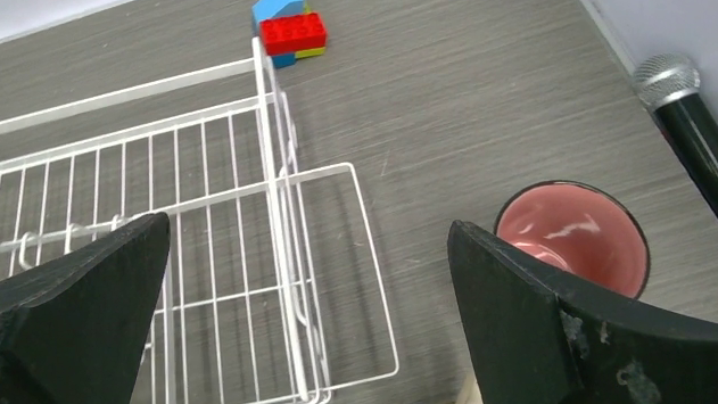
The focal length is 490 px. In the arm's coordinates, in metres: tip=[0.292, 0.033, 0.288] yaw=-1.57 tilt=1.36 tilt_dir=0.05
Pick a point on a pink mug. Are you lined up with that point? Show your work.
Pink mug: pixel (571, 237)
Spot straight below the gripper: (380, 353)
Gap right in the image ≈ 0.127 m
Gap up in the image ≈ 0.050 m
Image right, in the arm's axes = (cos(yaw), sin(yaw)) = (cos(-1.57), sin(-1.57)) = (0.001, -1.000)
Image up, in the arm's axes = (-sin(yaw), cos(yaw)) = (1.000, 0.001)
Move = gap right × image right + gap up × image up = 0.127 × (0.001, -1.000) + 0.050 × (1.000, 0.001) = (0.050, -0.127) m
New position = tip + move = (0.292, 0.033) + (0.050, -0.127) = (0.342, -0.094) m
Length of the move = √(0.050² + (-0.127)²) = 0.136 m
Lined up (within 0.02 m)? 0.136 ≥ 0.02, so no
